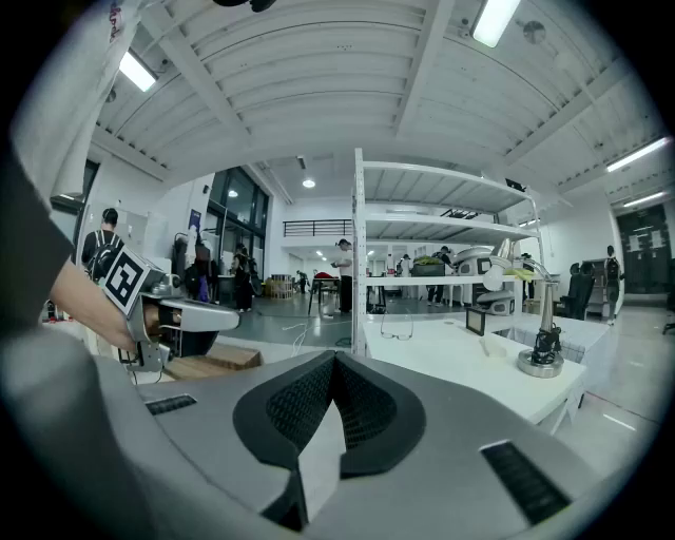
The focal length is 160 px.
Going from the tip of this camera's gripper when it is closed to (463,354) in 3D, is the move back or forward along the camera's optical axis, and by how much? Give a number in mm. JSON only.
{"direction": "forward", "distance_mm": 307}

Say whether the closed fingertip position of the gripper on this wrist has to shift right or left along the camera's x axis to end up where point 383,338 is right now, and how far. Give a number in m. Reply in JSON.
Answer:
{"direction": "right", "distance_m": 0.209}

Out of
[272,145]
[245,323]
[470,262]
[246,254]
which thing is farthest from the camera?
[246,254]

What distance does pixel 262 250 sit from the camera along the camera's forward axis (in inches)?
242.39

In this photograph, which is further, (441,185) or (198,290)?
(198,290)

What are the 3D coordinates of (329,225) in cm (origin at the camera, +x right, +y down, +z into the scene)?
(-32.9, -182.4, 643.5)

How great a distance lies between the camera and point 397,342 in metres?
0.600

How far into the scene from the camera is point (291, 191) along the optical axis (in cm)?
645.2

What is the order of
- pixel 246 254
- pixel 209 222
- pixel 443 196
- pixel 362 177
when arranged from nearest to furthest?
pixel 362 177 < pixel 443 196 < pixel 246 254 < pixel 209 222

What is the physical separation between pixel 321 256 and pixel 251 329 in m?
4.447

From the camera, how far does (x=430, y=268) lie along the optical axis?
128.5 centimetres

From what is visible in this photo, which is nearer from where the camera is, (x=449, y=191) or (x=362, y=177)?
(x=362, y=177)

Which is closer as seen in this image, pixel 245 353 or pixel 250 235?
pixel 245 353

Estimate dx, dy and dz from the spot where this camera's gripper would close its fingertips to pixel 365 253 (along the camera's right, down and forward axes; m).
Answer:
(0.181, -0.151, 0.874)

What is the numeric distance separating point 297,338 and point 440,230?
6.321ft

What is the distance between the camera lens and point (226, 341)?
167.1 centimetres

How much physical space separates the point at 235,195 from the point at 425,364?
611.5 centimetres

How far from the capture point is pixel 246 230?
17.031 ft

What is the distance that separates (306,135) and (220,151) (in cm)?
127.6

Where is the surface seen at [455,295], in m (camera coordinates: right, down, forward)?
(3.180, 0.719, 3.718)

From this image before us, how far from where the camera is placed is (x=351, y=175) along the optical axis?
17.821 feet

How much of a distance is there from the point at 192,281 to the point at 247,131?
100.93 inches

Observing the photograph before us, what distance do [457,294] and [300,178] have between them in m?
6.600

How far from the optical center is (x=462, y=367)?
0.345 meters

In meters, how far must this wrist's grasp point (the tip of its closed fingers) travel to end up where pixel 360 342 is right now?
0.951

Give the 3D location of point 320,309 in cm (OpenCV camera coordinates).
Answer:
(-39.3, 90.8, 351.2)

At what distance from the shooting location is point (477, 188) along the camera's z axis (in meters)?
1.109
